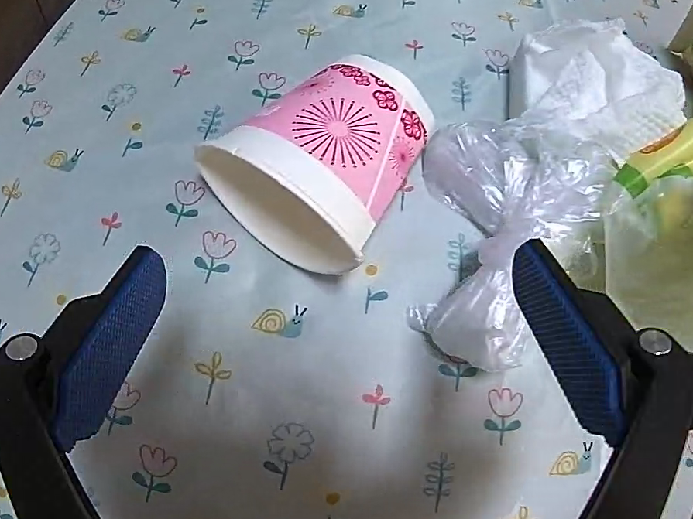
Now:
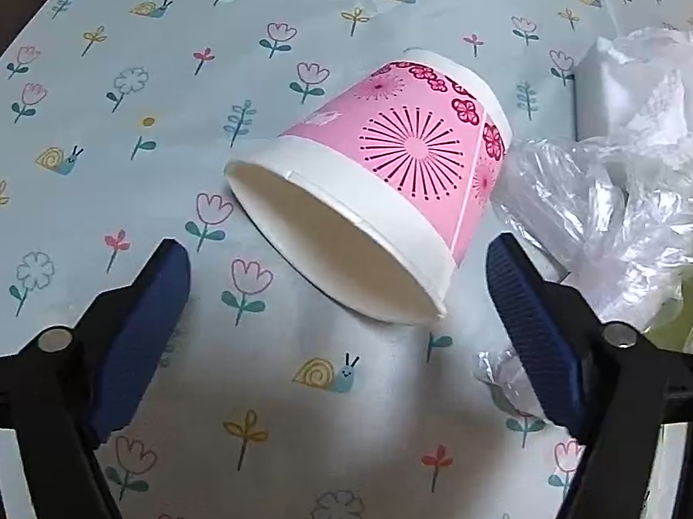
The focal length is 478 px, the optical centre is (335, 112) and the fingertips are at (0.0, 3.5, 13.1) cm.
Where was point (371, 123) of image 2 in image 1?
[302, 111]
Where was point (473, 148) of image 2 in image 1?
[390, 129]
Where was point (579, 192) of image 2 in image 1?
[497, 166]
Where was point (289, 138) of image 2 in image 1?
[243, 128]
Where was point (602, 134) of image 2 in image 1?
[520, 115]
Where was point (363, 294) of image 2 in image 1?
[306, 253]
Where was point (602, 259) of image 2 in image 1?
[514, 220]
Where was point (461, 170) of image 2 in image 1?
[378, 146]
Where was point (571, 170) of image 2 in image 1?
[490, 147]
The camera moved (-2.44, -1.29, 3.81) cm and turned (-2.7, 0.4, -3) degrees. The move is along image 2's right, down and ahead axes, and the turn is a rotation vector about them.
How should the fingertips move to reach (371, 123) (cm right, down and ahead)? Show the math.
Match in image 1: (302, 111)
Lens distortion: small
With the camera's turn undone = (302, 111) rotated by (2.7, -0.4, 3) degrees = (299, 87)
Disparity in x = 299 − 371 = -72 px
Pixels from centre = 299 − 335 = -36 px
Depth = (focal length × move right − pixels from centre × move ahead) / disparity = (478 × (-2.44) − (-36) × 3.81) / (-72) = (-1166.32 − (-137.16)) / (-72) = -1029.16 / (-72) = 14.3 cm
Right of the camera = (x − centre x) × depth / focal length = (371 − 335) × 14.3 / 478 = 1.1 cm
Down from the camera = (y − centre y) × depth / focal length = (123 − 112) × 14.3 / 478 = 0.3 cm
Offset = (right, down, depth) − fingertips = (1.1, 0.3, 14.3) − (0.0, 3.5, 13.1) = (1.1, -3.2, 1.2) cm
Between the fingers? no
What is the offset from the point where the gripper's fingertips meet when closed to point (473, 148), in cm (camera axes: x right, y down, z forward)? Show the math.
Match in image 1: (390, 129)
Lens distortion: small
With the camera's turn undone = (390, 129) rotated by (2.7, -0.4, 3) degrees = (386, 109)
Disparity in x = 386 − 473 = -87 px
Pixels from centre = 386 − 335 = 51 px
Depth = (focal length × move right − pixels from centre × move ahead) / disparity = (478 × (-2.44) − 51 × 3.81) / (-87) = (-1166.32 − 194.31) / (-87) = -1360.63 / (-87) = 15.6 cm
Right of the camera ≈ 4.7 cm
Down from the camera ≈ 1.2 cm
Offset = (right, down, depth) − fingertips = (4.7, 1.2, 15.6) − (0.0, 3.5, 13.1) = (4.7, -2.3, 2.5) cm
Between the fingers? no
